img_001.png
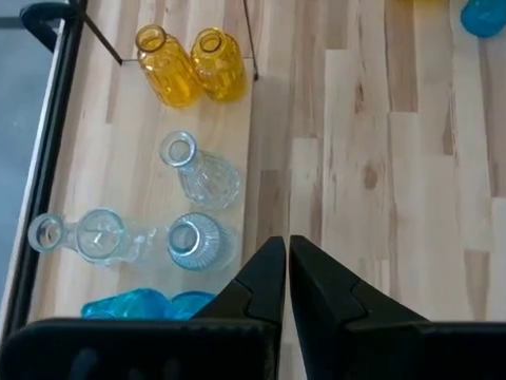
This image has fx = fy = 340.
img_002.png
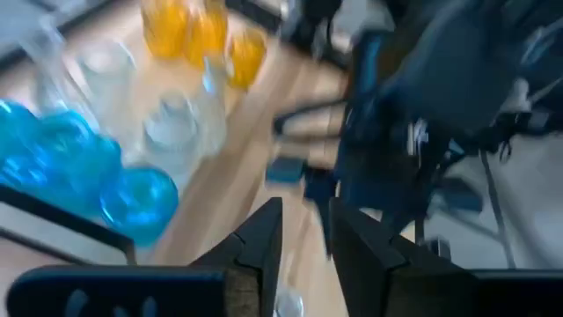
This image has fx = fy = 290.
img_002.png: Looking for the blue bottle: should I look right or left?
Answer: Left
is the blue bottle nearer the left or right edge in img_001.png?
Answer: Right
